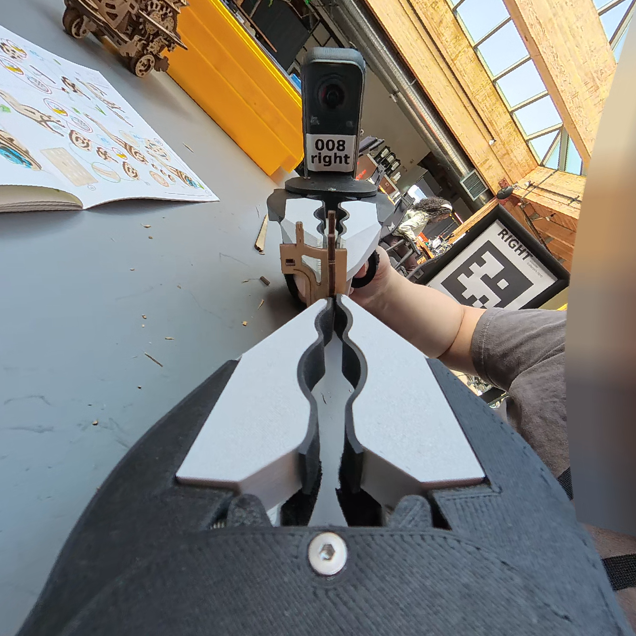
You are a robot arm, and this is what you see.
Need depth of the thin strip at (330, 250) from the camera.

13.9 cm

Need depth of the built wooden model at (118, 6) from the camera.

30.7 cm

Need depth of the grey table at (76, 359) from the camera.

13.0 cm

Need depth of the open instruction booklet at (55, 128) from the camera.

19.6 cm

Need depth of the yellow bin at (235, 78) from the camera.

44.8 cm

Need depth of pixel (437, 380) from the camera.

8.6 cm

